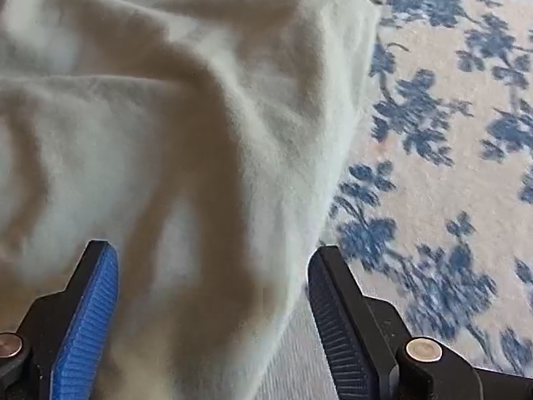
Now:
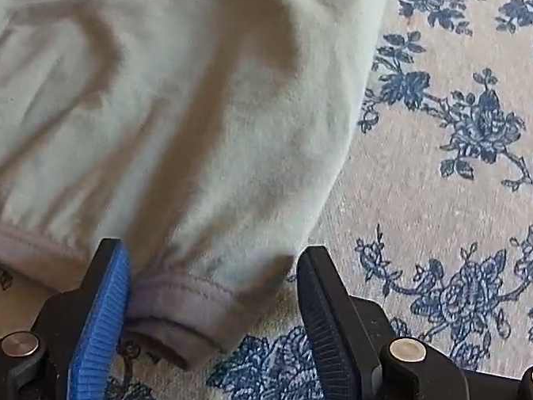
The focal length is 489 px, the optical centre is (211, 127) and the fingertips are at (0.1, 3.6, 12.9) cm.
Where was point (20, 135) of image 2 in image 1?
out of view
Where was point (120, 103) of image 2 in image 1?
[43, 247]
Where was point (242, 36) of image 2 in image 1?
[184, 175]
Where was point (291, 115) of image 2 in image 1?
[226, 290]
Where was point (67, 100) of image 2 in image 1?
out of view
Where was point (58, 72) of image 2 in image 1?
out of view
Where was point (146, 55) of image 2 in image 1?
[74, 187]
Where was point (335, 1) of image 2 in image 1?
[293, 135]
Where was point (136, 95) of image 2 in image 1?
[60, 240]
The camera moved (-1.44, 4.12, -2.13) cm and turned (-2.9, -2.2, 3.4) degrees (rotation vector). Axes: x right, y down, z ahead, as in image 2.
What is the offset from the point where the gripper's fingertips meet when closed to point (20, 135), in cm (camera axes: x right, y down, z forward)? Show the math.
Same point in image 1: out of view, so can't triangulate
Estimated depth ≈ 16.3 cm
Right of the camera ≈ -6.7 cm
Down from the camera ≈ 0.3 cm
Offset = (right, down, depth) − fingertips = (-6.7, 0.3, 16.3) − (0.1, 3.6, 12.9) = (-6.8, -3.3, 3.4) cm
Between the fingers? no
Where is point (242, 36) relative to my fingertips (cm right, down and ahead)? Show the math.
Same point in image 1: (184, 175)
Lens distortion: small
Corrected for the turn = (184, 175) rotated by (2.9, 2.2, -3.4) degrees = (205, 151)
Parallax in y = 151 − 36 = 115 px
Pixels from centre = 151 − 127 = 24 px
Depth = (focal length × move down − pixels from centre × move ahead) ÷ parallax = (489 × 4.12 − 24 × (-2.13)) ÷ 115 = (2014.68 − (-51.12)) ÷ 115 = 2065.8 ÷ 115 = 18.0 cm
Right of the camera = (x − centre x) × depth ÷ focal length = (242 − 211) × 18.0 ÷ 489 = 1.1 cm
Down from the camera = (y − centre y) × depth ÷ focal length = (36 − 127) × 18.0 ÷ 489 = -3.3 cm
Offset = (right, down, depth) − fingertips = (1.1, -3.3, 18.0) − (0.1, 3.6, 12.9) = (1.0, -6.9, 5.1) cm
Between the fingers? no
